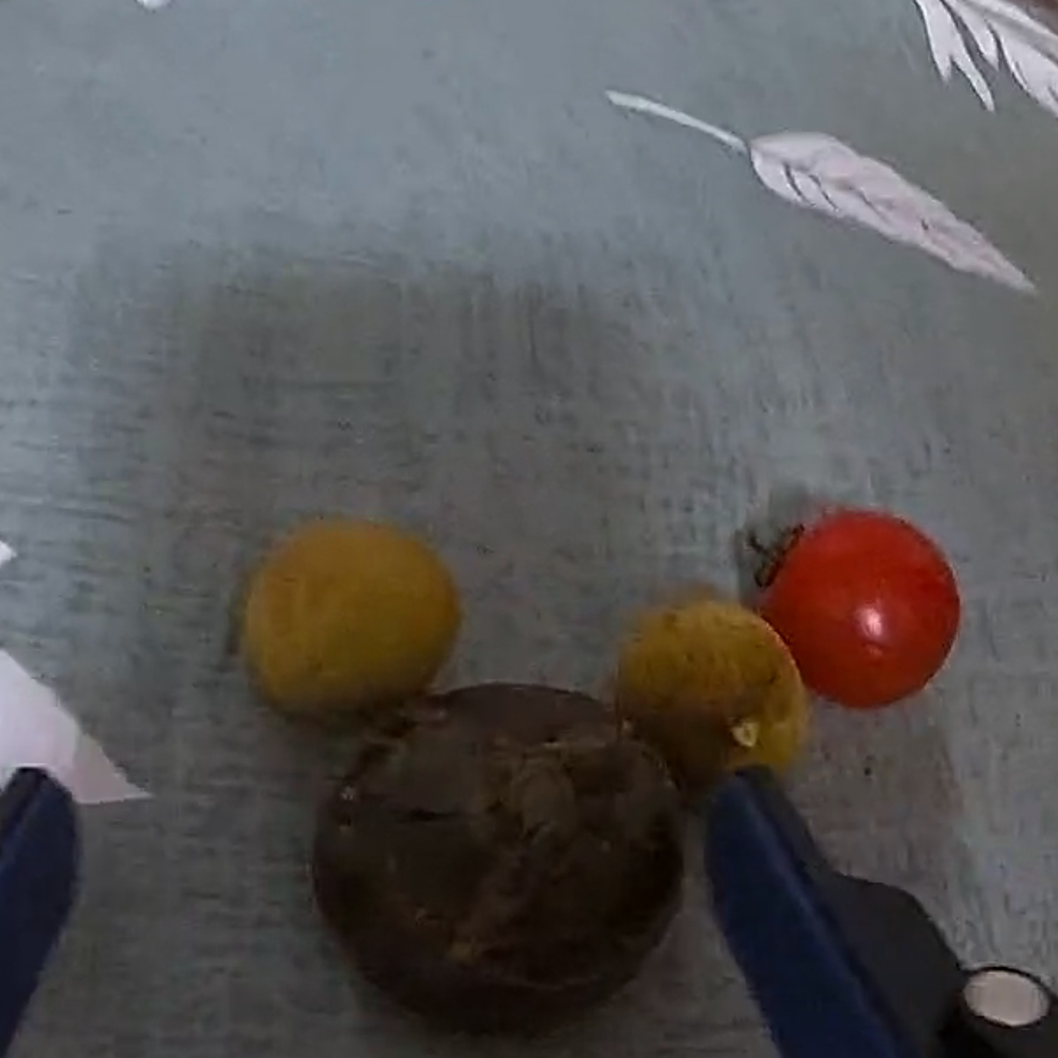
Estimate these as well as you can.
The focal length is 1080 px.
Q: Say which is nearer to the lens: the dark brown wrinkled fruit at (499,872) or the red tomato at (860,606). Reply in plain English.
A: I'd say the dark brown wrinkled fruit.
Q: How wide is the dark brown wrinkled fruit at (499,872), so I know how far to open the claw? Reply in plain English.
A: That'd be about 4.3cm.
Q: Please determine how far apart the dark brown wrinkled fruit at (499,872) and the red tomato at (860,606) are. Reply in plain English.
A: ~6.6cm
